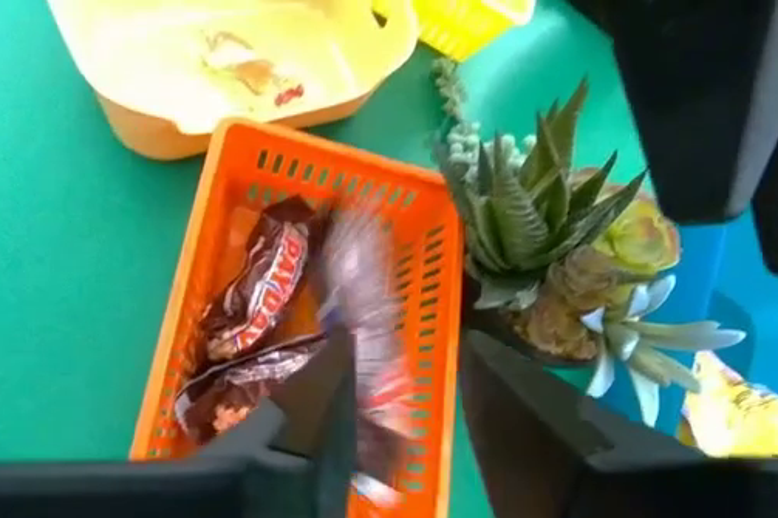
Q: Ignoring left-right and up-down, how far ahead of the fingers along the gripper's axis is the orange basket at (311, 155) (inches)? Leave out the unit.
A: 5
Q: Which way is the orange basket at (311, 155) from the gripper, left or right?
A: left
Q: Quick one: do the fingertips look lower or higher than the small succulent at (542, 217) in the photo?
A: lower
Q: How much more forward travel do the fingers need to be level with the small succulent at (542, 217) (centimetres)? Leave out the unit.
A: 9
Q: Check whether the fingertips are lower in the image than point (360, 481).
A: no
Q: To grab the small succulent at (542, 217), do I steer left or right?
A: right
